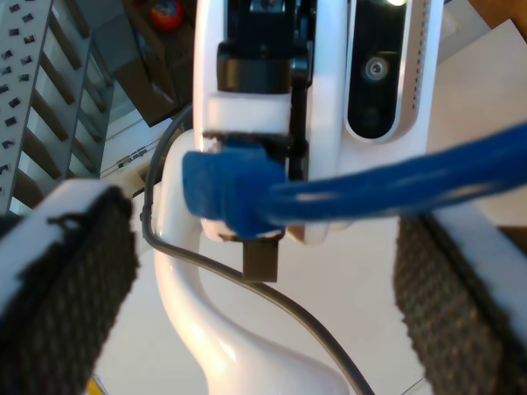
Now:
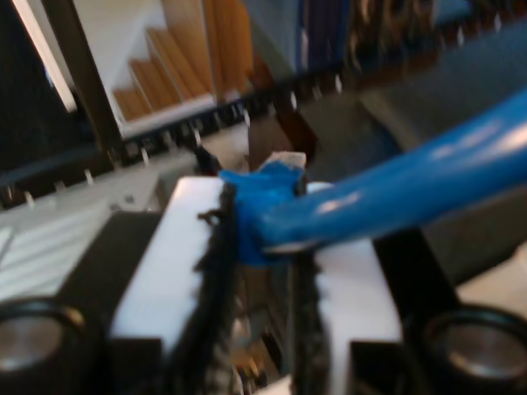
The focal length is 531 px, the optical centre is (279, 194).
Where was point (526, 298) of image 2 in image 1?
[447, 51]
